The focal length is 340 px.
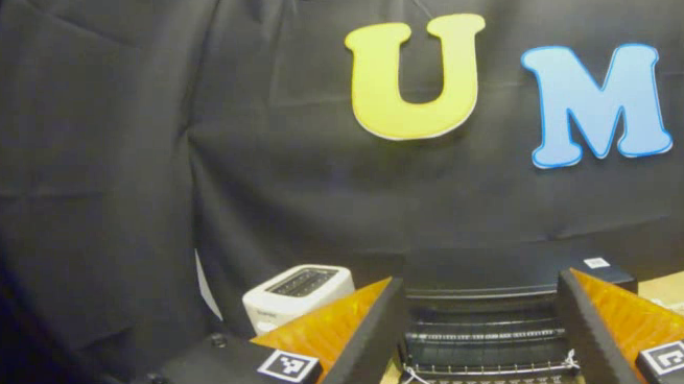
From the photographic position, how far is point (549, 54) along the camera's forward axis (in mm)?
598

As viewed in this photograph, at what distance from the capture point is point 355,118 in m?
0.77

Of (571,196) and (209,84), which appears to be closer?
(571,196)

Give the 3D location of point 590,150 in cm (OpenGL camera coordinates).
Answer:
(53.6, 8.6, -57.6)

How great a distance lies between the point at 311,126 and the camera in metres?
0.81

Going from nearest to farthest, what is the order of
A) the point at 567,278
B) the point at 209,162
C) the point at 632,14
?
the point at 567,278 → the point at 632,14 → the point at 209,162

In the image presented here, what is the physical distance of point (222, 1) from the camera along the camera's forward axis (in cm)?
96.9

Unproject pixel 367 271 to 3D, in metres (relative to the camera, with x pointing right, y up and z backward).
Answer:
(0.048, -0.219, -0.796)

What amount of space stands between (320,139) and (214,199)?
0.39 meters

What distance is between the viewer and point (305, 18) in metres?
0.86

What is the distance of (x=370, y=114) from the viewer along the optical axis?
752 mm

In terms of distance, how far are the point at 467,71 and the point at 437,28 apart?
16.2cm

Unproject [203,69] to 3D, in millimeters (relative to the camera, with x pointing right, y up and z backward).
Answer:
(-484, 397, -959)

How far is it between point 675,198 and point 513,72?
21.28 inches

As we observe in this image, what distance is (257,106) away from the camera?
2.891ft

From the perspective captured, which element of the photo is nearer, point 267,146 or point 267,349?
point 267,349

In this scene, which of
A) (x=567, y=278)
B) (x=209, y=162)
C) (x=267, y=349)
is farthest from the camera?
(x=209, y=162)

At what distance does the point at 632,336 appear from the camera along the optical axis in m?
0.07

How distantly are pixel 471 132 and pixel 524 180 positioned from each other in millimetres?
171

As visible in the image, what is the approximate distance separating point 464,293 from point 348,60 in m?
0.67

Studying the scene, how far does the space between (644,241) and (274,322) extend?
78.7 cm

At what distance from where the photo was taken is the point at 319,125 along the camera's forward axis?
80.7 cm

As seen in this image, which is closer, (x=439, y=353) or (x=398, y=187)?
(x=439, y=353)
